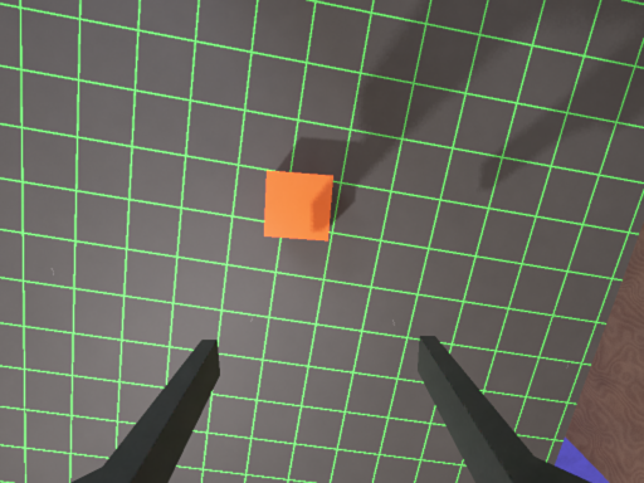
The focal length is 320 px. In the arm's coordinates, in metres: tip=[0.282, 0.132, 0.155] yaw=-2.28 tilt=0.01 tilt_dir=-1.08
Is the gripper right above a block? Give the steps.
Block: pixel (297, 205)
Going straight down, the gripper lands at: (317, 269)
Gap right in the image ≈ -0.009 m
Gap up in the image ≈ 0.041 m
Image right, in the arm's axes = (cos(yaw), sin(yaw)) = (cos(-2.28), sin(-2.28)) = (-0.651, -0.759)
Image up, in the arm's axes = (-sin(yaw), cos(yaw)) = (0.759, -0.651)
Move = gap right × image right + gap up × image up = -0.009 × (-0.651, -0.759) + 0.041 × (0.759, -0.651) = (0.037, -0.020) m
Goal = tip + move = (0.282, 0.132) + (0.037, -0.020) = (0.319, 0.112) m
Distance to move = √(0.037² + (-0.020)²) = 0.042 m
Lined up (within 0.02 m)? 0.042 ≥ 0.02, so no
